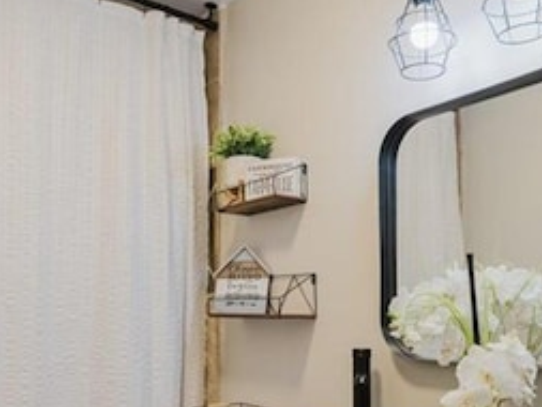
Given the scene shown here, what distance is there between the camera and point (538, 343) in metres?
1.30

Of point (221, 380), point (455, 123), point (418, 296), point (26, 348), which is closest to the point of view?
point (418, 296)

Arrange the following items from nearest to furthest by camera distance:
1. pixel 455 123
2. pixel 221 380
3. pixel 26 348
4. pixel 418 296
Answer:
pixel 418 296 → pixel 455 123 → pixel 26 348 → pixel 221 380

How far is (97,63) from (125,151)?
31 centimetres

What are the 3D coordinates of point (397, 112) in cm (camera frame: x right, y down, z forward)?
(34, -24, 177)

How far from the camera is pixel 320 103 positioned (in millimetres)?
2054

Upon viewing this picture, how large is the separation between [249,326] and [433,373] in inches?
33.2

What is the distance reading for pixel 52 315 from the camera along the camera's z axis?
2.04 metres

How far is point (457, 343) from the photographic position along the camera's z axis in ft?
4.43

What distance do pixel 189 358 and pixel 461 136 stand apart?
1274mm

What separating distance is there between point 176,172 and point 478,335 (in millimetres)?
1362

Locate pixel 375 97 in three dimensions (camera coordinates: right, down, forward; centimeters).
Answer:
(30, -29, 185)

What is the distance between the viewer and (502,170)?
4.87 ft

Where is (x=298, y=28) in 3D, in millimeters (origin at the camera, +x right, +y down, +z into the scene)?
(96, -553, 2194)

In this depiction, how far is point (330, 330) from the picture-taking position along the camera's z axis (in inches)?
74.7

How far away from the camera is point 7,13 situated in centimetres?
216

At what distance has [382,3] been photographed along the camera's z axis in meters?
1.87

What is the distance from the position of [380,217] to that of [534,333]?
571 mm

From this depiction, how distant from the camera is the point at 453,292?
4.43 feet

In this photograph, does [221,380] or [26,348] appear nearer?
[26,348]

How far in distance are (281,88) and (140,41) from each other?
55cm

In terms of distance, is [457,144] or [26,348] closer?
[457,144]

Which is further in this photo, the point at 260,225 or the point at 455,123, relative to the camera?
the point at 260,225
